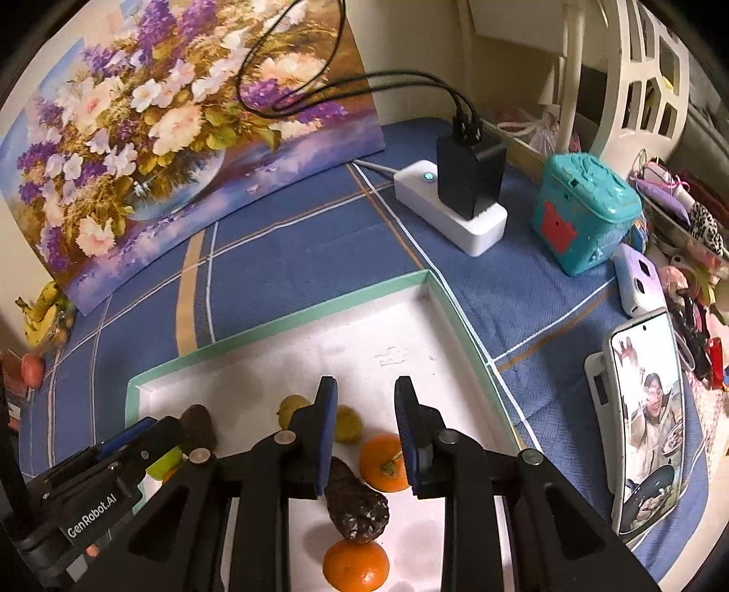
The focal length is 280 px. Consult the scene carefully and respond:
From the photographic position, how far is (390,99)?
1.157ft

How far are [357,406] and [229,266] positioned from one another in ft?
0.654

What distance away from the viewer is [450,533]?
4.5cm

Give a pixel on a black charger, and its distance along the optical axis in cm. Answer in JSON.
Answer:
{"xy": [455, 200], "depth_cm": 20.6}

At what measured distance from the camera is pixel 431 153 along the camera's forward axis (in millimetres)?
321

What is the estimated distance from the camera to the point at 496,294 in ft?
0.669

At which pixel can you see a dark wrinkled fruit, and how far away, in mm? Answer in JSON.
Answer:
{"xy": [356, 506], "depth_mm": 119}

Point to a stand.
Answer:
[602, 410]

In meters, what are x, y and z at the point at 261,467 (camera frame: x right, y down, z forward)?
(-0.027, 0.040, 0.062)

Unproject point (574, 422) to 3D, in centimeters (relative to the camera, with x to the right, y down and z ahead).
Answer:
(14.9, 7.7, 14.3)

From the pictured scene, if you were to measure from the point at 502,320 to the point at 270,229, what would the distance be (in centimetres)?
25.1

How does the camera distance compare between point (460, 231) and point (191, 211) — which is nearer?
point (460, 231)

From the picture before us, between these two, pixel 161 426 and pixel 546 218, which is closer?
pixel 161 426

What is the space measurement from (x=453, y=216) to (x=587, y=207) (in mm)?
115

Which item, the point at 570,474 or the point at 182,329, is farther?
the point at 182,329

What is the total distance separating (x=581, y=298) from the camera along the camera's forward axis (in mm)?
185

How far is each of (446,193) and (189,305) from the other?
0.893 ft

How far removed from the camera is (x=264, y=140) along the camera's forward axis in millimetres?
280

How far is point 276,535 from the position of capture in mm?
41

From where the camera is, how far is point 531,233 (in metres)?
0.227

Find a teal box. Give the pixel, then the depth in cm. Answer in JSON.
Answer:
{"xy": [582, 218], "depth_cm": 15.3}
